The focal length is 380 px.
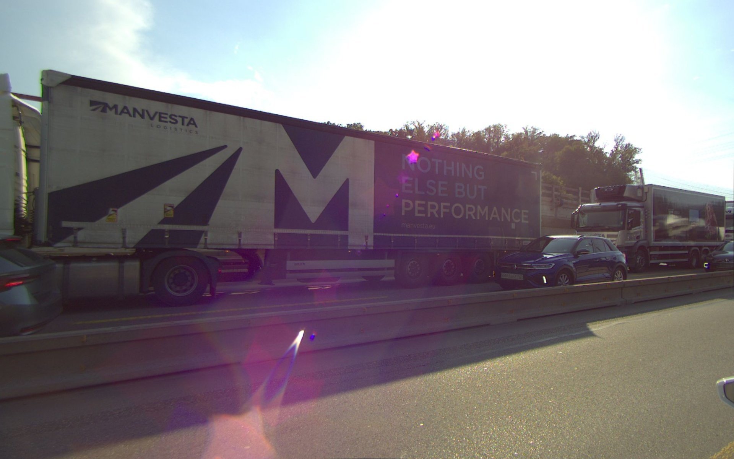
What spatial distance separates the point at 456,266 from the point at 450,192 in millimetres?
2144

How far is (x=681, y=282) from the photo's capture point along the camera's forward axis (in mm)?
10354

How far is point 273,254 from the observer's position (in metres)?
8.66

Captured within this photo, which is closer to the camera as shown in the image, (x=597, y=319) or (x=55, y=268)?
(x=55, y=268)

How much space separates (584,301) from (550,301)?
1.05 meters

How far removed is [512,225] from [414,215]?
13.7 ft

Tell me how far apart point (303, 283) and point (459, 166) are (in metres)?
5.76

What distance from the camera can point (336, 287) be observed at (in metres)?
9.72

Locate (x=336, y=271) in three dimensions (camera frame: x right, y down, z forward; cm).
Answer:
(-83, 92, 926)

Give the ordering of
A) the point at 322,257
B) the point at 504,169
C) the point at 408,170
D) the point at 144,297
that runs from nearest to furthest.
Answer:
the point at 144,297
the point at 322,257
the point at 408,170
the point at 504,169

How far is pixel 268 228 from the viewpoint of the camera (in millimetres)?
8348

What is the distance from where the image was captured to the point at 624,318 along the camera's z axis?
690 centimetres

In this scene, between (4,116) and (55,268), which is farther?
(4,116)

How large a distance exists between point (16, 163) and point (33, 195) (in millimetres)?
2362

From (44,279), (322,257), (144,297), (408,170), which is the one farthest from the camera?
(408,170)

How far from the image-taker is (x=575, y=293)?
764 cm

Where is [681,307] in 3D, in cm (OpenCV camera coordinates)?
(651, 151, 786)

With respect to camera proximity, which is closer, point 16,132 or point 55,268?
point 55,268

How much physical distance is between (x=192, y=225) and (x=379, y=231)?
4473mm

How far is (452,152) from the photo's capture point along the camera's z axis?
447 inches

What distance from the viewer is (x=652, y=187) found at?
667 inches

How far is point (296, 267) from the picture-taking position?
360 inches

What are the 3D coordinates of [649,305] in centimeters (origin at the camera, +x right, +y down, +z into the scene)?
(595, 149, 800)
